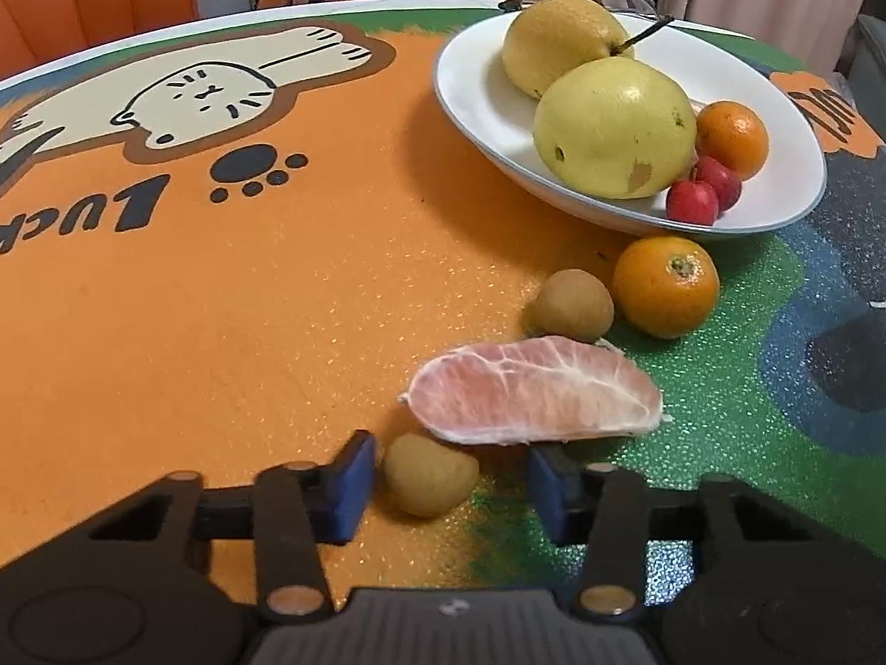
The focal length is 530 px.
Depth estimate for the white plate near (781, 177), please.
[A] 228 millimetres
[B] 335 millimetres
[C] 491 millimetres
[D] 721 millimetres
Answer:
A
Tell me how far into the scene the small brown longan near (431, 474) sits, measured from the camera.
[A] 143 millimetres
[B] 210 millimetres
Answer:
A
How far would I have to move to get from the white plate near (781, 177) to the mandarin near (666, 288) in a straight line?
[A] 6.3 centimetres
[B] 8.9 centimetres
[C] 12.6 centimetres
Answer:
C
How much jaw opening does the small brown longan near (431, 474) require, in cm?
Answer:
2.7 centimetres
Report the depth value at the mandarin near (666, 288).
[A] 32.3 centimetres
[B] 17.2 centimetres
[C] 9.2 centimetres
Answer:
B
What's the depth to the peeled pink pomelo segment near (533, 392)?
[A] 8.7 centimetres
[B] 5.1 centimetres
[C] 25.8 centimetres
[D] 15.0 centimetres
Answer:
D
